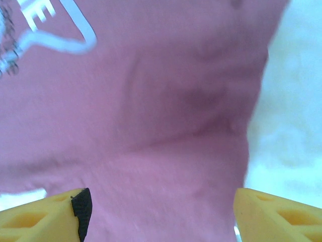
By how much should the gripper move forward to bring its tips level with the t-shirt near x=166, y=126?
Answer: around 79 millimetres
